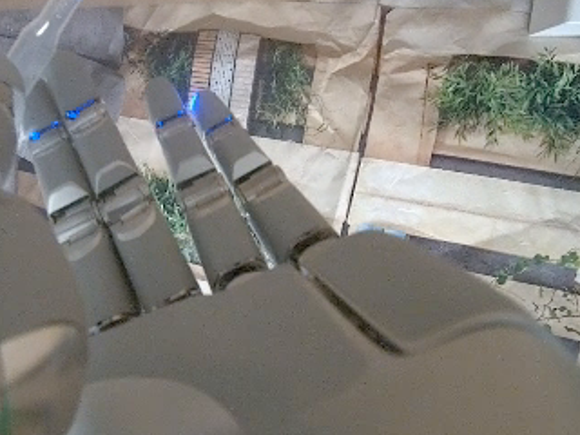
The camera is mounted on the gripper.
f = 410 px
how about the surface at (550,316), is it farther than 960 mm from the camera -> No.
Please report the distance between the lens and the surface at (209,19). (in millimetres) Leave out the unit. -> 548
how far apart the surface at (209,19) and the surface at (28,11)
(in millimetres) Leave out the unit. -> 295
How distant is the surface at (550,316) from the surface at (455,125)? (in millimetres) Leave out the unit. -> 241
